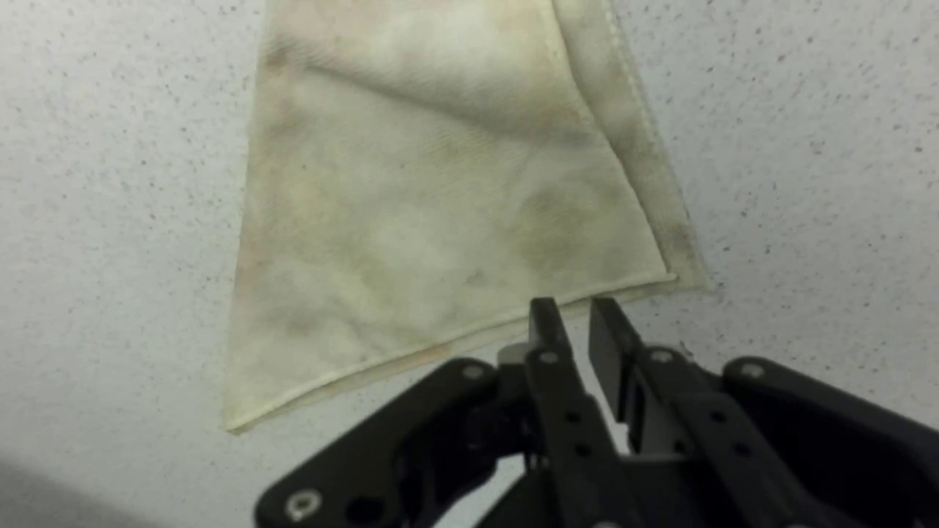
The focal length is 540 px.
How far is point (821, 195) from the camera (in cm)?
22.0
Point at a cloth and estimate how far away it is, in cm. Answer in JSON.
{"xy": [461, 191], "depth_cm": 23.7}
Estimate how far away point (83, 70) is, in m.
0.233
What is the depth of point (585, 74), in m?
0.205
